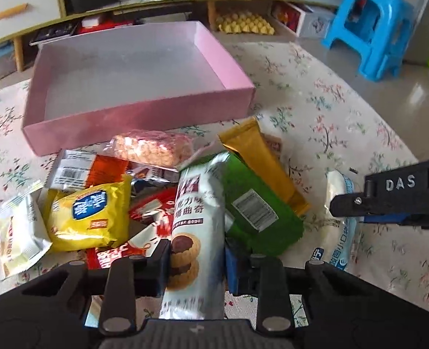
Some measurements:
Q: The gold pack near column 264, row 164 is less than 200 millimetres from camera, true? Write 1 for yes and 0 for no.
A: 0
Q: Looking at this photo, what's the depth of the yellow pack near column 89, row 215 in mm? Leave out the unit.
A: 188
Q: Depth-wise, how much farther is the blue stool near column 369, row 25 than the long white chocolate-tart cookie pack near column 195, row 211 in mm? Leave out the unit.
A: 1088
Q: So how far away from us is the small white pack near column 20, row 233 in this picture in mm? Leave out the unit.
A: 172
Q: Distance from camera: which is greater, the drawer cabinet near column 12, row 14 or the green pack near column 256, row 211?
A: drawer cabinet
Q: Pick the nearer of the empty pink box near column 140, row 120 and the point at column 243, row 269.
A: point at column 243, row 269
